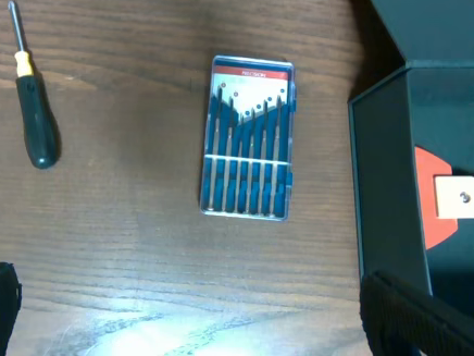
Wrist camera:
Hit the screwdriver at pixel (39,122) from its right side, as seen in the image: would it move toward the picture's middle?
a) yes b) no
b)
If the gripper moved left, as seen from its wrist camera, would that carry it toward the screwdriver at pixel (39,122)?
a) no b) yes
b)
